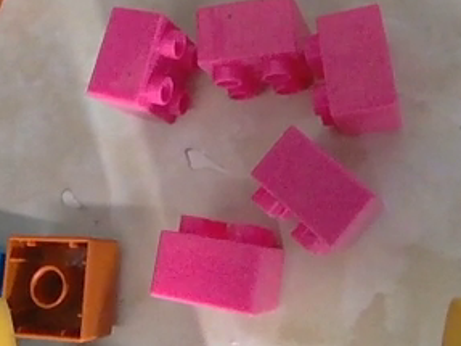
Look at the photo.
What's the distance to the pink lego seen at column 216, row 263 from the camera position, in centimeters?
18.0

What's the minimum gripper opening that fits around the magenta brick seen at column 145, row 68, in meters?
0.033

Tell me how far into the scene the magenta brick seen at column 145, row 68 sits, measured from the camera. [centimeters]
20.3

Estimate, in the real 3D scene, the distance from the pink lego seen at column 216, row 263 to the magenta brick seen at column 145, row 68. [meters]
0.065

